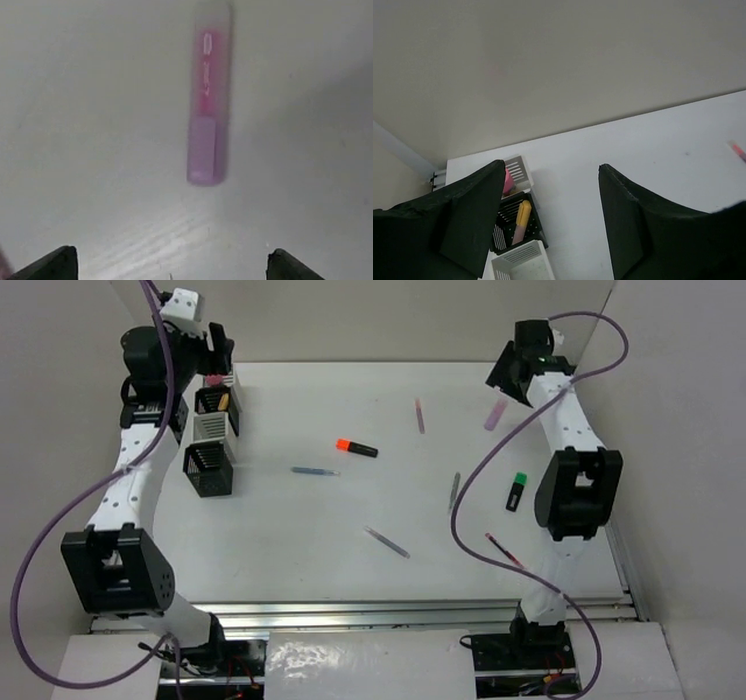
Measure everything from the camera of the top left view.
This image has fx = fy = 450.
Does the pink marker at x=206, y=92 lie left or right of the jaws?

right

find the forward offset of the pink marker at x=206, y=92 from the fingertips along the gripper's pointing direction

approximately 17 cm

